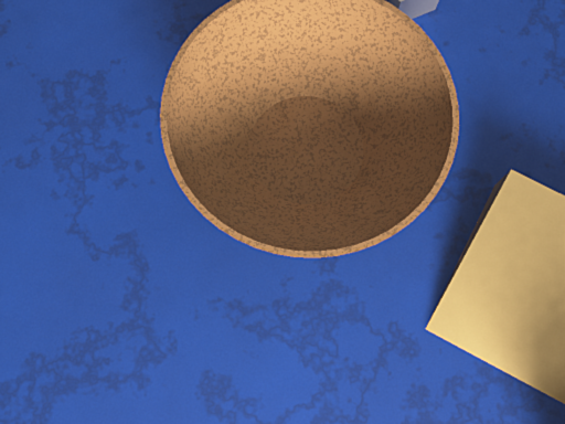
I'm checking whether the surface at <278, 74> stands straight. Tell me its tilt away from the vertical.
45 degrees.

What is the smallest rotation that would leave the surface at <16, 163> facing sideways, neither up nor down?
90 degrees.

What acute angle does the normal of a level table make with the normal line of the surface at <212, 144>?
48 degrees.

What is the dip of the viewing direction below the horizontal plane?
75 degrees.

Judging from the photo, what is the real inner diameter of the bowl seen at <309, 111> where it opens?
10.7 cm.

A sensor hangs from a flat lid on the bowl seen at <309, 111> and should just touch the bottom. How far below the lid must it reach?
4.0 cm.

